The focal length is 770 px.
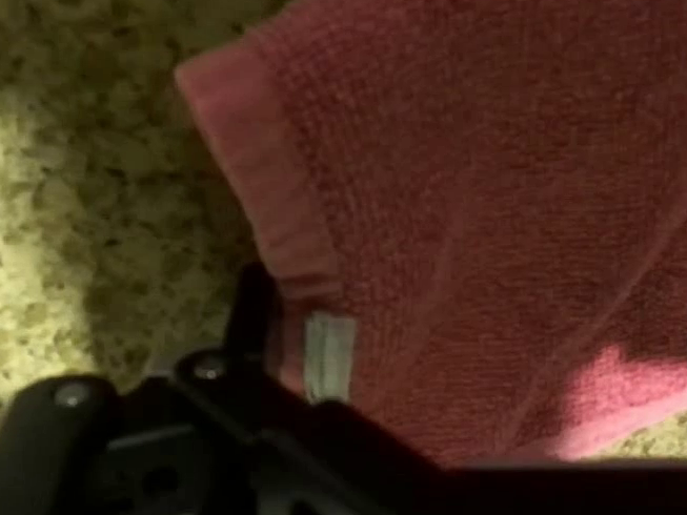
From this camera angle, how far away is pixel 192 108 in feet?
0.44

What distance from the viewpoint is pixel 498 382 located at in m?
0.17

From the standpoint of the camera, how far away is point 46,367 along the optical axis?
0.519 ft

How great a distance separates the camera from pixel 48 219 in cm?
14.5

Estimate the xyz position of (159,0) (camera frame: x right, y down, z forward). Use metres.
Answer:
(-0.032, -0.045, 0.133)

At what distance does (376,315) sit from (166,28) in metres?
0.07

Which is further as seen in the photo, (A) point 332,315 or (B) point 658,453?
(B) point 658,453

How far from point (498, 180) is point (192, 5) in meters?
0.07

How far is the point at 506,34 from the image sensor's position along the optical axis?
137 millimetres

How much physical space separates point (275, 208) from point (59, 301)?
0.160ft

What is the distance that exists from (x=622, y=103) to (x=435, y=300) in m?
0.05

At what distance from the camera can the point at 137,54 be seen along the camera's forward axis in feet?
0.45

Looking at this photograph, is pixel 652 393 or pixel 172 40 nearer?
pixel 172 40

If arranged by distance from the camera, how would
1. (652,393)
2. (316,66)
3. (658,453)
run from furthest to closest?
(658,453), (652,393), (316,66)

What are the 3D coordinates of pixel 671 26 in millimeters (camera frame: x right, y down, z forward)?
(64, -45, 147)

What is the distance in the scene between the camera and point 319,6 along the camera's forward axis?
130 millimetres

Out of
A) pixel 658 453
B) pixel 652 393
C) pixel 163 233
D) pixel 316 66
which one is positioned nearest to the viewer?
pixel 316 66

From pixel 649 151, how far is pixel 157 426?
11.1 cm

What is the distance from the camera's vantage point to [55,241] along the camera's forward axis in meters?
0.15

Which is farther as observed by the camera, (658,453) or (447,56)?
(658,453)

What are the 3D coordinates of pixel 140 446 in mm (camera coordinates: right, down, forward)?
(-29, 27, 112)

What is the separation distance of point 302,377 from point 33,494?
0.07 m

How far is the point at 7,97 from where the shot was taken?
0.13 m
